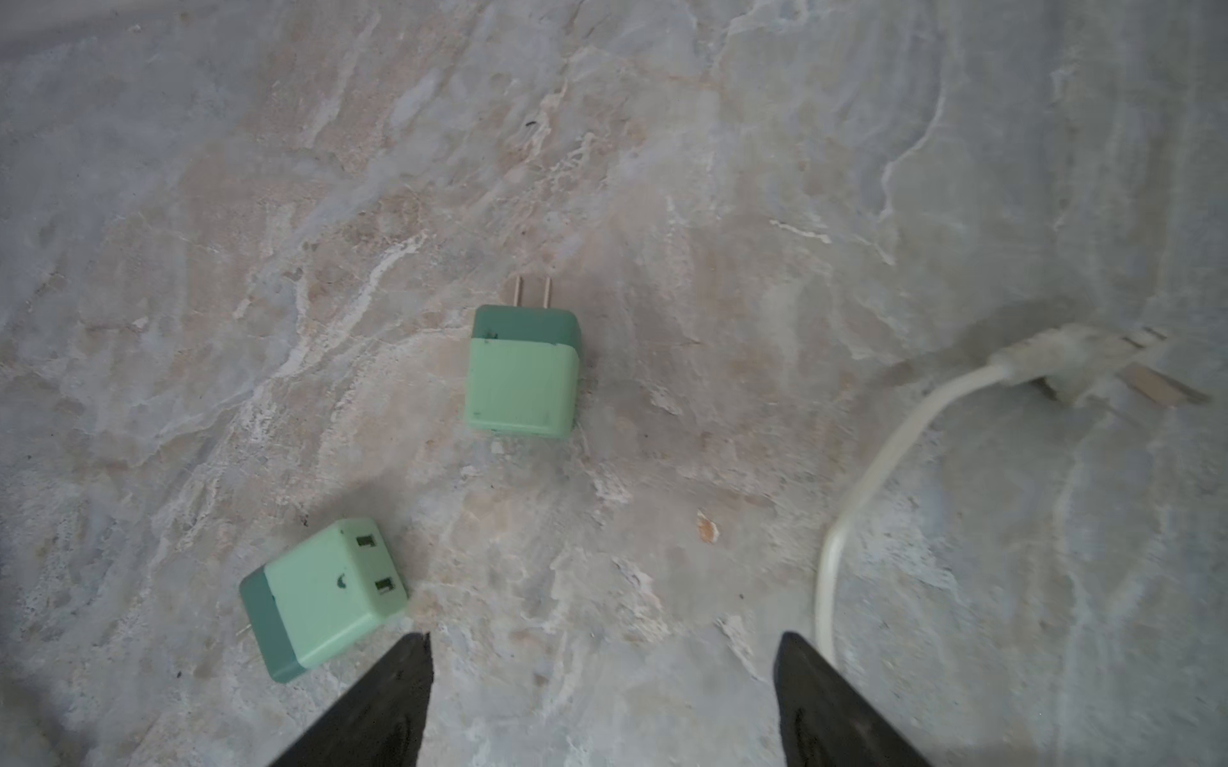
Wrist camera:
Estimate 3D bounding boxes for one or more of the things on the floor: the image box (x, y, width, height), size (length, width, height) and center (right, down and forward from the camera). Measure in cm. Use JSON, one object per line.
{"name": "green charger adapter", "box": [239, 518, 169, 165], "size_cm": [4.8, 4.0, 2.7], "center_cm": [-11.0, 7.8, 16.2]}

